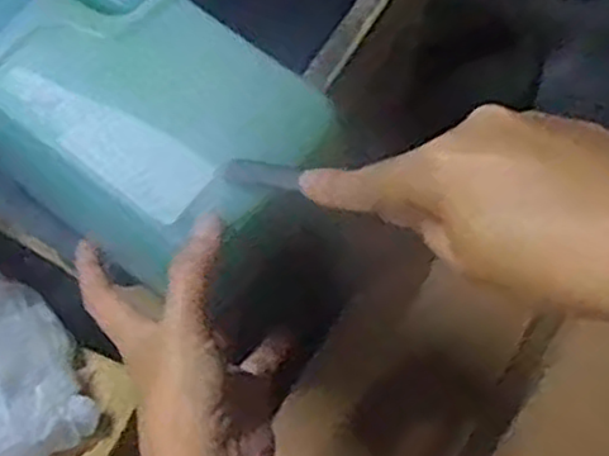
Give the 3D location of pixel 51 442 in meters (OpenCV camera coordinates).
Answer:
(-0.168, 0.143, 0.559)

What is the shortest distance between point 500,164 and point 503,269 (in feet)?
0.119

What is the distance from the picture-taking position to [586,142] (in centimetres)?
29.8

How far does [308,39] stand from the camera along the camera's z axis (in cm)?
62.2

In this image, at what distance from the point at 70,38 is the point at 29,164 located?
70 millimetres

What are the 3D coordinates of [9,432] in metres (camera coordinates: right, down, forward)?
(-0.193, 0.134, 0.549)

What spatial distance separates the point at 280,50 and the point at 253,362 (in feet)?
0.890

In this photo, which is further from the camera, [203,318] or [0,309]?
[0,309]

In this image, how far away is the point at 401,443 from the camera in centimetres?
63.1

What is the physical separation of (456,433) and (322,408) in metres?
0.106

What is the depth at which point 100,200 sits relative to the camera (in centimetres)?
41.5

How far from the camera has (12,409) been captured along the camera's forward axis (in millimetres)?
548

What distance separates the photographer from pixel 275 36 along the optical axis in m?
0.623

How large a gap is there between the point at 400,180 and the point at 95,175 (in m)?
0.159

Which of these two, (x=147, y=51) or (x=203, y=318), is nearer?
(x=203, y=318)

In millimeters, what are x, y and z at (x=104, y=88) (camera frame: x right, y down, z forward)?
(-96, -67, 408)

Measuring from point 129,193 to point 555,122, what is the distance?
191 mm

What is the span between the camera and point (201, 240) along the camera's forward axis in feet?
1.240

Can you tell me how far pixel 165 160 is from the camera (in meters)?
0.396

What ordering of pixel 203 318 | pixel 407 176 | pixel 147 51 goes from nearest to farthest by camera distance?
1. pixel 407 176
2. pixel 203 318
3. pixel 147 51

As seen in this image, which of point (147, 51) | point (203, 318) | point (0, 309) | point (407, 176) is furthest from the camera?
point (0, 309)

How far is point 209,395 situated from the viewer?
357 millimetres

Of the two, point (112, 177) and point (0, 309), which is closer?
point (112, 177)
